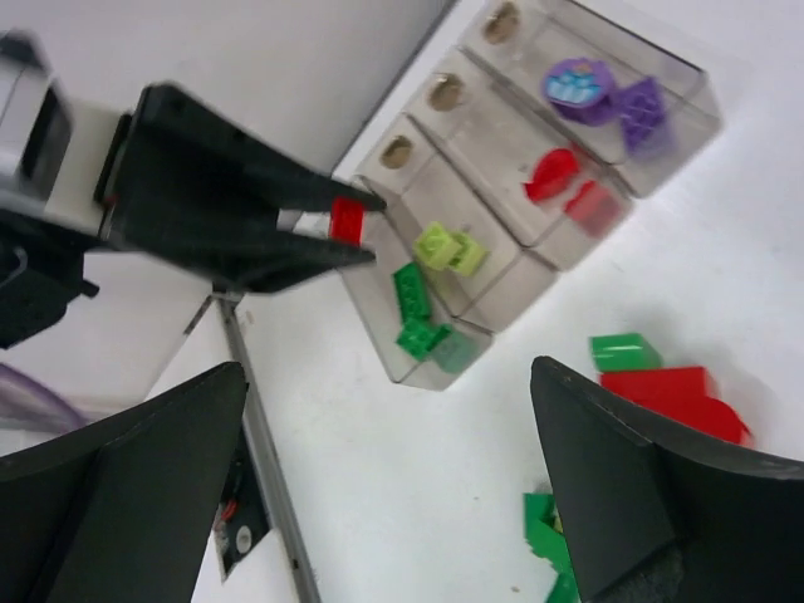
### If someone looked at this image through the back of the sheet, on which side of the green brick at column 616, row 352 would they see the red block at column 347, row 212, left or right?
right

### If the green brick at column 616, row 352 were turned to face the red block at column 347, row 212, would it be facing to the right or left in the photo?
left

